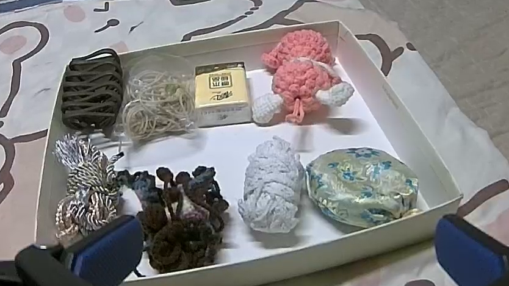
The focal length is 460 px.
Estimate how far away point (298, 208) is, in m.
0.366
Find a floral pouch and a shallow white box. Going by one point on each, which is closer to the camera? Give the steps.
Floral pouch: at (361, 186), depth ≈ 34.8 cm
Shallow white box: at (406, 135), depth ≈ 40.2 cm
Comparison: 34.8 < 40.2
Closer to the camera: floral pouch
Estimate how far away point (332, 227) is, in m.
0.358
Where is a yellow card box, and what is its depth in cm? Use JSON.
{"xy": [223, 93], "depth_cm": 44.5}
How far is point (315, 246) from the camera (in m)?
0.294
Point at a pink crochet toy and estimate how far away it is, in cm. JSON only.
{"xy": [302, 74], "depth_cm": 43.4}
